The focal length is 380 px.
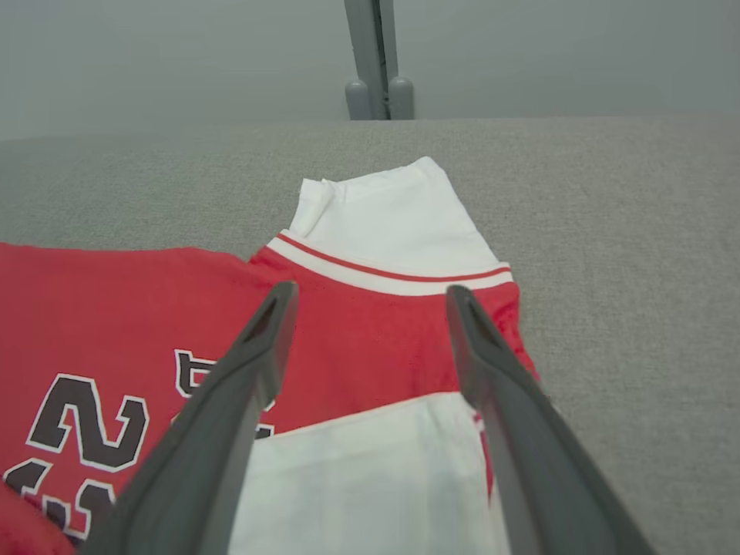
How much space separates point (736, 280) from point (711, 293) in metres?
0.020

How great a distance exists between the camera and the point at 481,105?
589mm

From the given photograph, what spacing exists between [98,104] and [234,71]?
0.317 meters

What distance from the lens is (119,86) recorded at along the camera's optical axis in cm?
66.2

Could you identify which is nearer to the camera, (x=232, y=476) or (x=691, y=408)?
(x=232, y=476)

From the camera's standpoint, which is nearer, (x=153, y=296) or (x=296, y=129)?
(x=153, y=296)

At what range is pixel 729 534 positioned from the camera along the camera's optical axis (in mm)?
155

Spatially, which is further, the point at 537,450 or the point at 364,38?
the point at 364,38

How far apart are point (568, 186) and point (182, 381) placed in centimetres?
28.5

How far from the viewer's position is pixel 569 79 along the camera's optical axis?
20.72 inches

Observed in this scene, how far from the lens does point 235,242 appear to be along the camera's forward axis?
0.275 meters

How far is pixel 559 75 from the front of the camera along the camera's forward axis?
1.716 ft

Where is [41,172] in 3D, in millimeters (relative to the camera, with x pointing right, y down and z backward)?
(-341, -109, -382)

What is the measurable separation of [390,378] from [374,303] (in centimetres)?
4.8

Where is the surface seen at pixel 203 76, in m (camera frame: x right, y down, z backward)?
(-0.276, -0.334, -0.619)

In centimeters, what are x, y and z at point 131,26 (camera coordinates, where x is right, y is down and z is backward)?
(-36.5, -38.3, -55.9)

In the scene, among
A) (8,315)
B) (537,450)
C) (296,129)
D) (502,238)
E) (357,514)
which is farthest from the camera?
(296,129)

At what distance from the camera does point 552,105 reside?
1.855ft

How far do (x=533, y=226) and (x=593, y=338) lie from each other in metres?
0.083

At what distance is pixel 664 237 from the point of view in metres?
0.233

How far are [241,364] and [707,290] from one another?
10.24 inches

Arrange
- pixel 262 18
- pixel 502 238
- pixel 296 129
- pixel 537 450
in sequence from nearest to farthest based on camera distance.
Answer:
pixel 537 450
pixel 502 238
pixel 296 129
pixel 262 18

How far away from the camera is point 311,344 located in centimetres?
22.0
